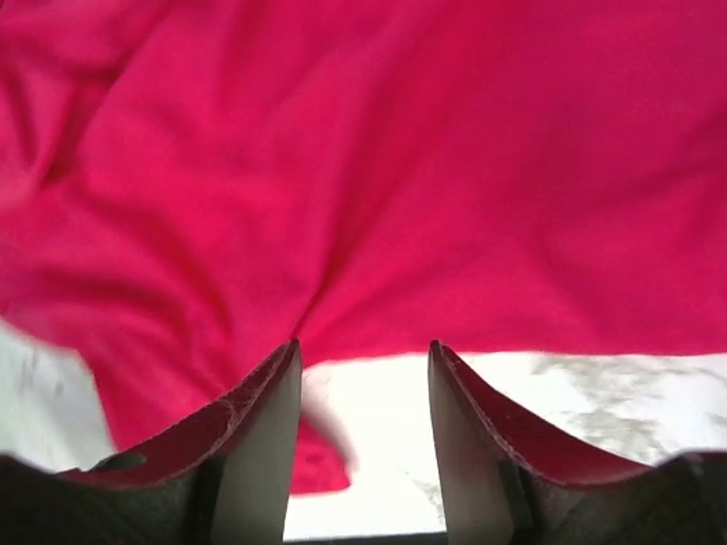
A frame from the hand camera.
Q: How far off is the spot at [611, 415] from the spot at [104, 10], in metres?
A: 0.280 metres
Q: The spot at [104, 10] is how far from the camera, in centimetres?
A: 23.9 centimetres
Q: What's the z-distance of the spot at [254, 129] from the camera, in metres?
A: 0.235 metres
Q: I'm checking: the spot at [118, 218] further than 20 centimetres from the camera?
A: yes
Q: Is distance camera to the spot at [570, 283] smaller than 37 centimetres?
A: yes
